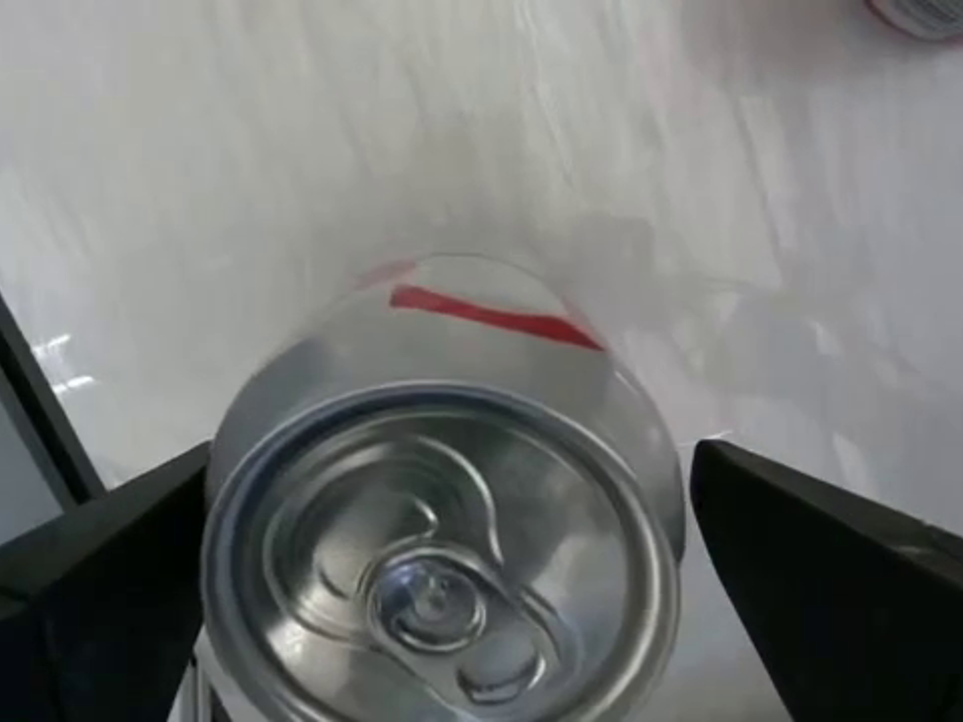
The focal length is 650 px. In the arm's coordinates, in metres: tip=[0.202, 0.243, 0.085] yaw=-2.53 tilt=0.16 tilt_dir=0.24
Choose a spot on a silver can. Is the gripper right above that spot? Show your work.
Silver can: pixel (444, 544)
Going straight down, the gripper lands at: (474, 471)
Error right in the picture ≈ -0.002 m
Error up in the picture ≈ 0.005 m (measured in the arm's xy plane; from this camera angle, the point appears below the landing spot)
Picture right, in the arm's axes = (cos(yaw), sin(yaw)) = (cos(-2.53), sin(-2.53)) = (-0.819, -0.574)
Picture up, in the arm's axes = (-sin(yaw), cos(yaw)) = (0.574, -0.819)
Move = error right × picture right + error up × picture up = -0.002 × (-0.819, -0.574) + 0.005 × (0.574, -0.819) = (0.005, -0.003) m
Target = tip + move = (0.202, 0.243) + (0.005, -0.003) = (0.207, 0.240) m
Distance to move = √(0.005² + (-0.003)²) = 0.006 m
Lined up (within 0.02 m)? 0.006 < 0.02, so yes
